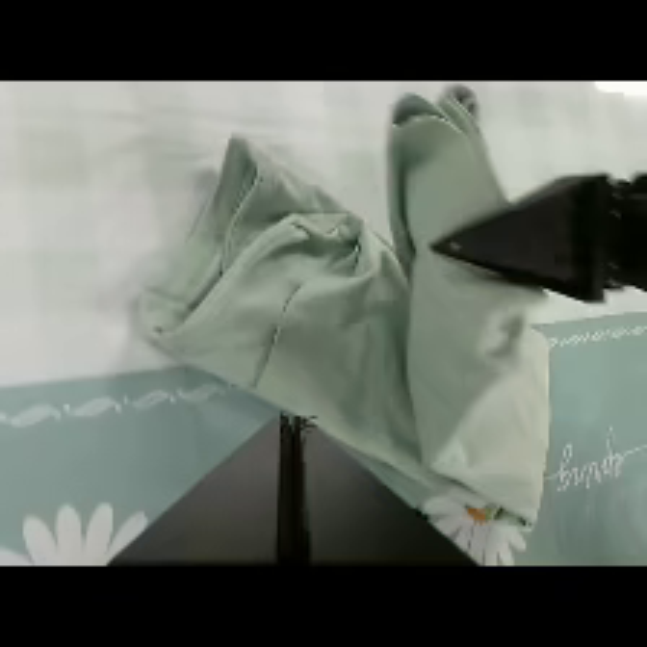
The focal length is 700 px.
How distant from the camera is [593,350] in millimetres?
649

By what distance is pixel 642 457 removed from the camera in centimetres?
65.4

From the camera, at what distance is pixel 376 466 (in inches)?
19.41

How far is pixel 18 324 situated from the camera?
0.389m

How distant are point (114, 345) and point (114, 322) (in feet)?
0.047

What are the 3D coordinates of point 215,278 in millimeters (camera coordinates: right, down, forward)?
(-56, -36, 450)

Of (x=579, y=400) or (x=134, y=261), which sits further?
(x=579, y=400)

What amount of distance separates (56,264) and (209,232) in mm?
100

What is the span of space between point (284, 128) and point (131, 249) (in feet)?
0.528

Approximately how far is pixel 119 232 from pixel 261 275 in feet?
0.307

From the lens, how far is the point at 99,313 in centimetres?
41.4

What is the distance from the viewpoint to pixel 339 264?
48.3 centimetres

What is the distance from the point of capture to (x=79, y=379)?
40.0 centimetres

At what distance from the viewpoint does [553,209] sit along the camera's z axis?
328 millimetres

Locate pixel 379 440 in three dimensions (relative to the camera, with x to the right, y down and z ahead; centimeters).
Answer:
(5.5, 7.4, 48.7)

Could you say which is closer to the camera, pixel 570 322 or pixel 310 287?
pixel 310 287

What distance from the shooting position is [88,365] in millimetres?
405

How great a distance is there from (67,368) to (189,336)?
0.075 meters

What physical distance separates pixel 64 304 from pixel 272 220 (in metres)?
0.149

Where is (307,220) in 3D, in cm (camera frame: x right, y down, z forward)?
(0.4, -7.8, 47.5)
